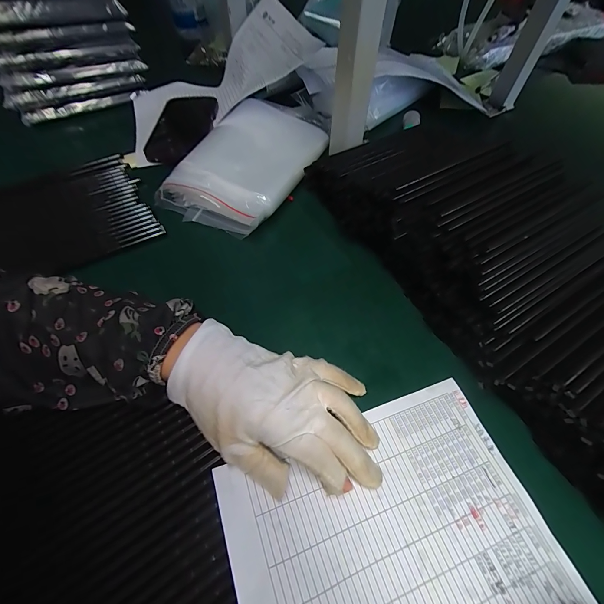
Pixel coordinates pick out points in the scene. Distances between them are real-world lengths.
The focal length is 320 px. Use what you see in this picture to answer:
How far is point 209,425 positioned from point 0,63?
0.558 meters

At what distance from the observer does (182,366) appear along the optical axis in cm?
21.3

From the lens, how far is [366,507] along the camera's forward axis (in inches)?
8.83

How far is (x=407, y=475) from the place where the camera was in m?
0.236

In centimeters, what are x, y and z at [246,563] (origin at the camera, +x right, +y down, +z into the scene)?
(-3.4, 16.2, 19.8)

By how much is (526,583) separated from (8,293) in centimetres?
39.7

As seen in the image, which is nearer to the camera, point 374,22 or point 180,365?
point 180,365

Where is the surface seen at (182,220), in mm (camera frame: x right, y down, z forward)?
(-138, -94, 368)

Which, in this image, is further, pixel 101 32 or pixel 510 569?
pixel 101 32

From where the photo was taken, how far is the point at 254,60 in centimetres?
51.5

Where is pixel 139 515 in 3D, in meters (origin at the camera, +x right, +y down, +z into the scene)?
(-0.108, 0.142, 0.212)

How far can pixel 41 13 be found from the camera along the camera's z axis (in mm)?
425

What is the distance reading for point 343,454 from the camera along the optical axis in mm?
219

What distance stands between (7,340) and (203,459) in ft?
0.515

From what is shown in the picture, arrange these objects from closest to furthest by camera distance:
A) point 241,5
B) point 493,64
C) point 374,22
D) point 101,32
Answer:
point 374,22
point 101,32
point 241,5
point 493,64

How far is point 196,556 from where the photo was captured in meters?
0.201

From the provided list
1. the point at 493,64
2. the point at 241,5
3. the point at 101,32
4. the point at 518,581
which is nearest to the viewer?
the point at 518,581

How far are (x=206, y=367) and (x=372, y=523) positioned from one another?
15.6cm

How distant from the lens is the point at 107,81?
1.635 ft

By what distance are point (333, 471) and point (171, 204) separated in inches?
13.32

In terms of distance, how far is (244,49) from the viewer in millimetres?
518

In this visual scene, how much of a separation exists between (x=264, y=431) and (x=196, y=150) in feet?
1.091
